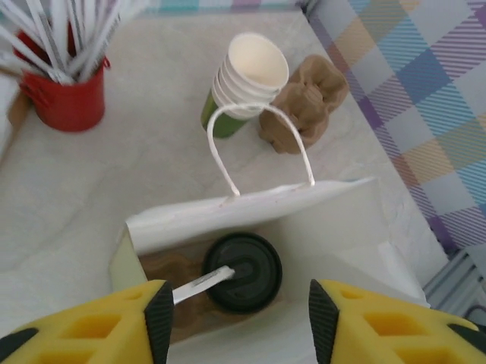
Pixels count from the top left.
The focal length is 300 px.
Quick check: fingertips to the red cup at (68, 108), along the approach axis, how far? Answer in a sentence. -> Along where the gripper points, the separation between its tips and the red cup at (68, 108) is 30.8 cm.
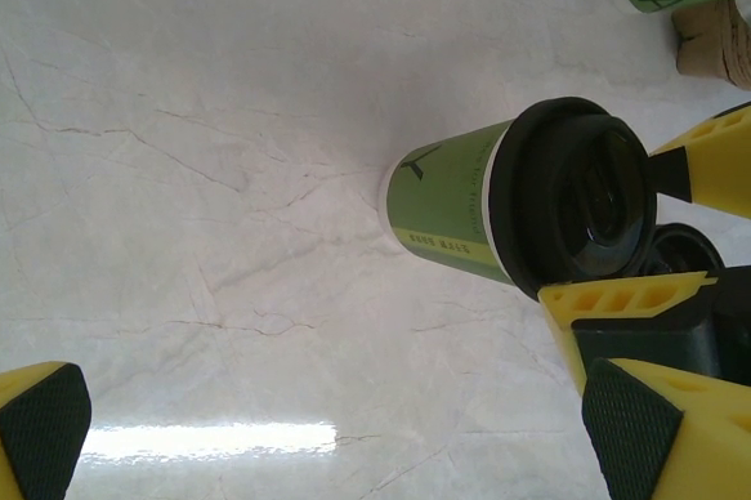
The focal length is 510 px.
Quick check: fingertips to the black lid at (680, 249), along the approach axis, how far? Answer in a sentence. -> Along where the gripper points, the separation between its tips and the black lid at (680, 249) is 24.1 cm.
